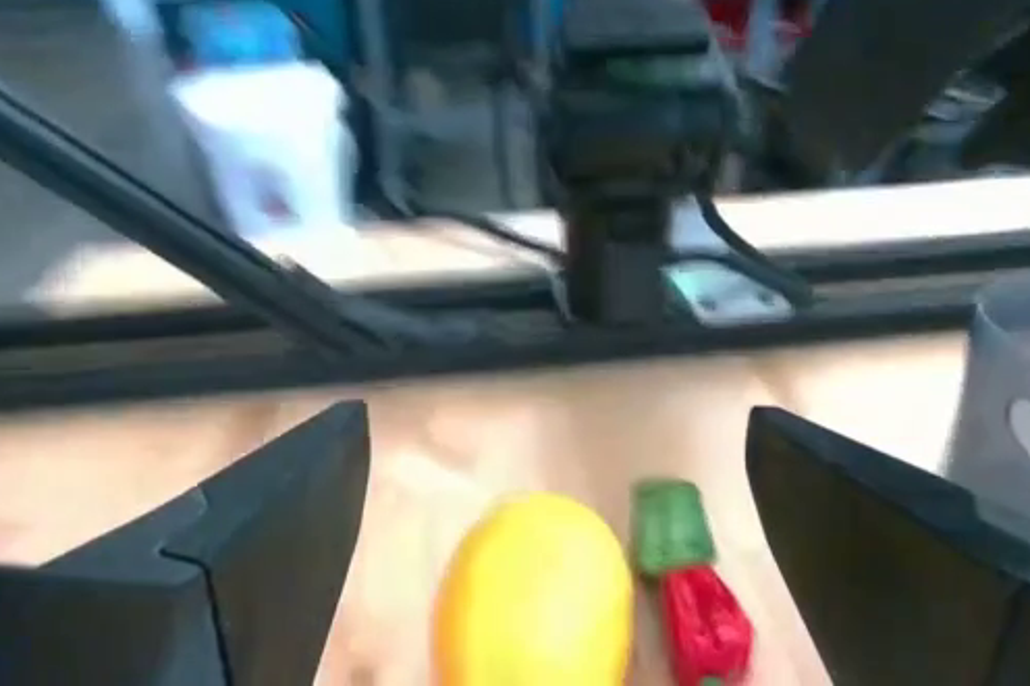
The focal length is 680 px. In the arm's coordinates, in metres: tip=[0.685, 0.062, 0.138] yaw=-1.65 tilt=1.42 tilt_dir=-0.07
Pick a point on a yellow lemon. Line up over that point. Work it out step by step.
Yellow lemon: at (530, 622)
Going straight down, the gripper lands: below the image
Offset right in the image ≈ -0.010 m
Offset up in the image ≈ 0.021 m
Image right, in the arm's axes = (cos(yaw), sin(yaw)) = (cos(-1.65), sin(-1.65)) = (-0.079, -0.997)
Image up, in the arm's axes = (-sin(yaw), cos(yaw)) = (0.997, -0.079)
Move = offset right · image right + offset up · image up = -0.010 · (-0.079, -0.997) + 0.021 · (0.997, -0.079) = (0.022, 0.008) m
New position = tip + move = (0.685, 0.062) + (0.022, 0.008) = (0.707, 0.070) m
Length of the move = √(0.022² + 0.008²) = 0.023 m
Lined up before the move (within 0.02 m)? 0.023 ≥ 0.02, so no
